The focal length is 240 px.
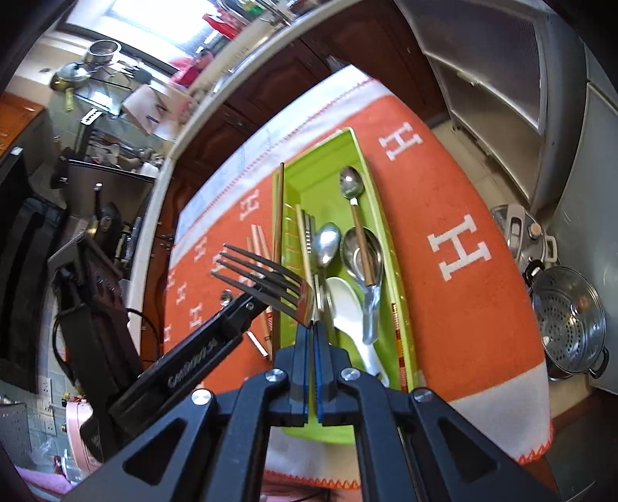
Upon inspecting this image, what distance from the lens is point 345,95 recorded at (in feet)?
1.08

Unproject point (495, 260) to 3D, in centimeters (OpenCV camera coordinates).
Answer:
(14.9, -0.4, 14.7)

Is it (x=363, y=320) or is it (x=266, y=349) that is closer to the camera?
(x=363, y=320)

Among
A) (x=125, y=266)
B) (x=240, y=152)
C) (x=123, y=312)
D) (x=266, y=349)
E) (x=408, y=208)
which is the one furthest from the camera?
(x=125, y=266)

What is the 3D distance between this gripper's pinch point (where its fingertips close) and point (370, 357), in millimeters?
76

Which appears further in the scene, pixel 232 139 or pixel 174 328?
pixel 232 139

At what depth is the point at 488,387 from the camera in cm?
12.3

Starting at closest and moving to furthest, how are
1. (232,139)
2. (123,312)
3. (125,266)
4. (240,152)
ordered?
(123,312) → (240,152) → (125,266) → (232,139)

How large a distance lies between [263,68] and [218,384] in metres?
0.92

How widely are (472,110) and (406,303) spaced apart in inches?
34.17

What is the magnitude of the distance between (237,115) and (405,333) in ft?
3.05

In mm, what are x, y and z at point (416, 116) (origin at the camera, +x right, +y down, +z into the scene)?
(137, -192, 236)

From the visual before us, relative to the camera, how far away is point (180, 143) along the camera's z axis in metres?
0.78

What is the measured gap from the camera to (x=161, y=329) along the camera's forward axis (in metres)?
0.58

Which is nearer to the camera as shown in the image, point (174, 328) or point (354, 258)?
point (354, 258)

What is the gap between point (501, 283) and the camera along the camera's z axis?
0.14m

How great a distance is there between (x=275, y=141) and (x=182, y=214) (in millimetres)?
443

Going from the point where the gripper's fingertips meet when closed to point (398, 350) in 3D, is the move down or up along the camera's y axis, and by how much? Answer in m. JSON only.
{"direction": "down", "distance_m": 0.032}

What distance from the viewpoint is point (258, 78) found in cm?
62.9

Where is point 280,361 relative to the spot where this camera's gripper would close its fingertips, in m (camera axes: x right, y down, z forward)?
(-0.013, 0.002, -0.039)

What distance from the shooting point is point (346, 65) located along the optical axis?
0.60m

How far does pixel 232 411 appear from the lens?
0.06 m

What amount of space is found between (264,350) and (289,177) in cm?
22.2

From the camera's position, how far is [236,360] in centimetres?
30.6

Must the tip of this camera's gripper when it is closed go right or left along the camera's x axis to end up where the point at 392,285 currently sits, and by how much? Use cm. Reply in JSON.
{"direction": "right", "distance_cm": 5.6}

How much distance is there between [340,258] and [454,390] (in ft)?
0.55

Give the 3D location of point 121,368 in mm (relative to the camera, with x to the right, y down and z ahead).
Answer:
(-95, 52, 83)
